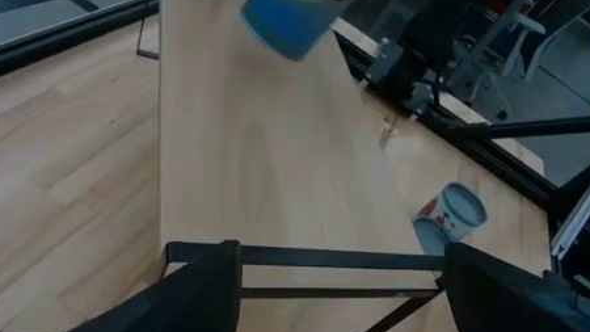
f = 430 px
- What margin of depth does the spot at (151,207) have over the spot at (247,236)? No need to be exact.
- Roughly 156 millimeters farther from the camera.
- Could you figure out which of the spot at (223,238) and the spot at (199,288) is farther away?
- The spot at (223,238) is farther.
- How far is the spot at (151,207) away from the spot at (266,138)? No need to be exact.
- Estimated: 159 millimeters.
